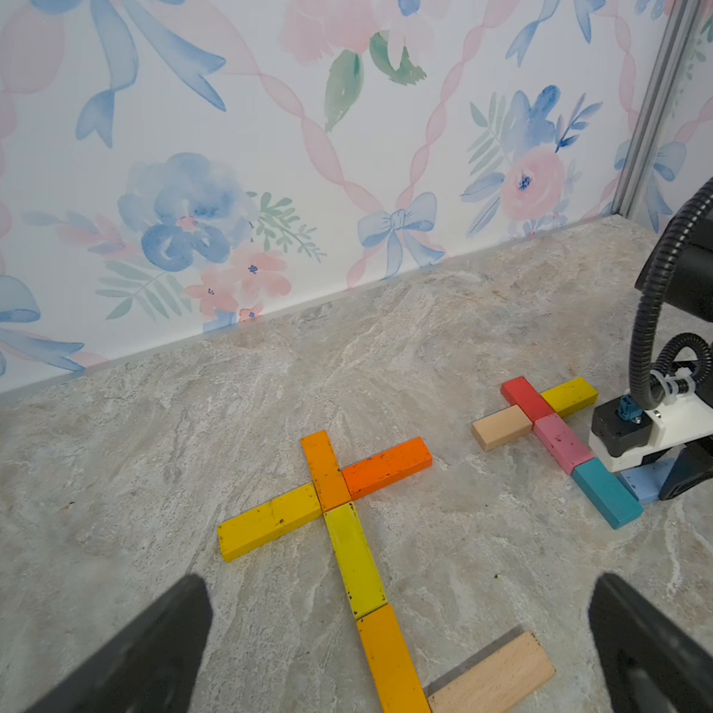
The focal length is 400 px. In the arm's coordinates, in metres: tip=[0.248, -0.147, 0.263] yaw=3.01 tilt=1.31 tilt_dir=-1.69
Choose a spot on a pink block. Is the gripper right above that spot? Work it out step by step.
Pink block: pixel (560, 444)
Spot straight below the gripper: below the image
Error right in the image ~ 0.155 m
Error up in the image ~ 0.218 m
Image right, in the arm's axes = (cos(yaw), sin(yaw)) = (cos(3.01), sin(3.01)) = (-0.991, 0.131)
Image up, in the arm's axes = (-sin(yaw), cos(yaw)) = (-0.131, -0.991)
Move = error right * image right + error up * image up = 0.155 * (-0.991, 0.131) + 0.218 * (-0.131, -0.991) = (-0.182, -0.196) m
Goal = tip + move = (0.248, -0.147) + (-0.182, -0.196) = (0.066, -0.343) m
Distance to move = sqrt((-0.182)**2 + (-0.196)**2) = 0.267 m
Lined up (within 0.02 m)? 0.267 >= 0.02, so no
